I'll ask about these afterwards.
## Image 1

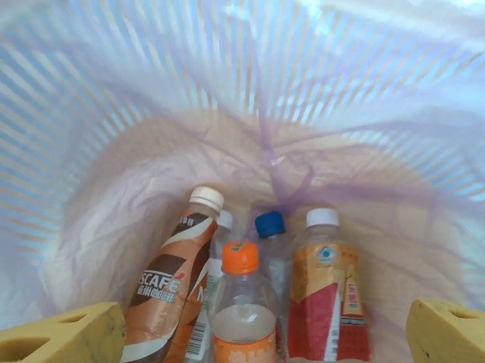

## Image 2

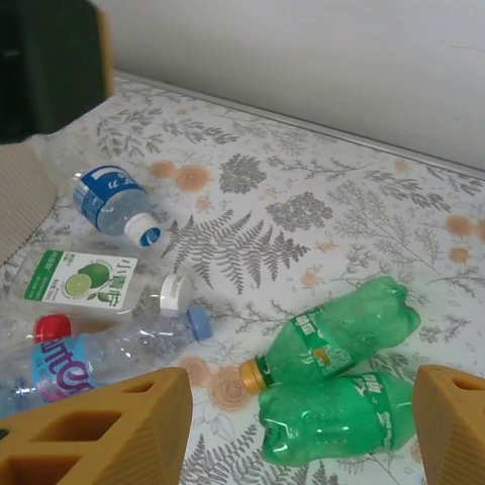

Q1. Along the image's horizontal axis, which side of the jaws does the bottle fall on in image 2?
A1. right

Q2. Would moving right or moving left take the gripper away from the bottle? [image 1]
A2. right

